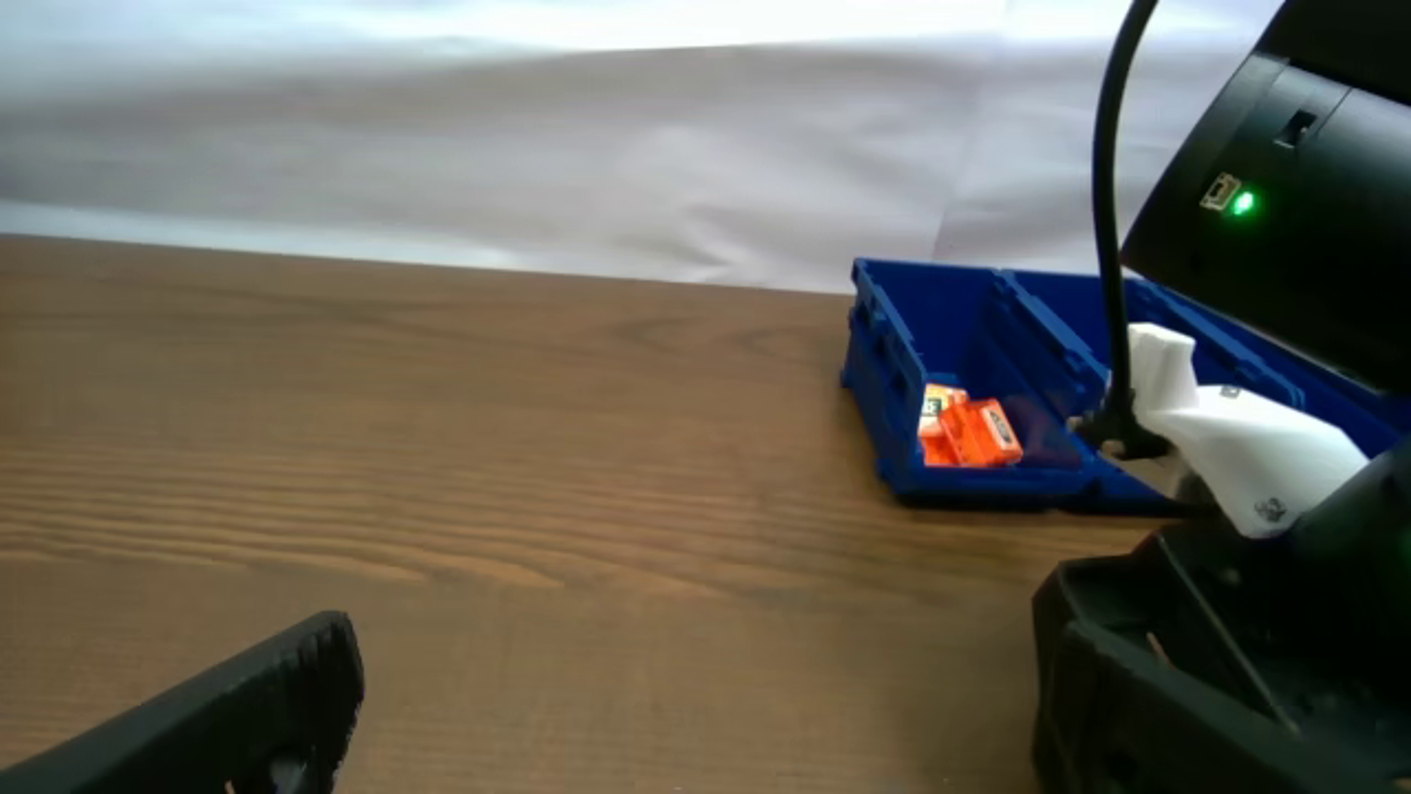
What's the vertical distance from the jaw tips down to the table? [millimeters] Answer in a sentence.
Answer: The drop is 168 millimeters.
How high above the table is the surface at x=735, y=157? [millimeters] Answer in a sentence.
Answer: Its height is 112 millimeters.
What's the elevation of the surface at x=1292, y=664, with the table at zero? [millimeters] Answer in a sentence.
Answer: Its height is 119 millimeters.
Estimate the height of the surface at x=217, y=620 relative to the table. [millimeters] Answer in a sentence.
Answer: Its height is 0 millimeters.
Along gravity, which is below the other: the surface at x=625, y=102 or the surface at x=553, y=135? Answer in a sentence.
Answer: The surface at x=553, y=135 is lower.
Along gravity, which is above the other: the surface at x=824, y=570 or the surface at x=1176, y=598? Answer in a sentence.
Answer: It's the surface at x=1176, y=598.
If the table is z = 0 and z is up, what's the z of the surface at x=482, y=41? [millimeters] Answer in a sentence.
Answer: It's 179 millimeters up.
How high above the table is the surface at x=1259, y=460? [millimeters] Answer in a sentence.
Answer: It's 142 millimeters up.
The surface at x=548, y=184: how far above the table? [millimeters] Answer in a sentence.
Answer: It's 76 millimeters up.
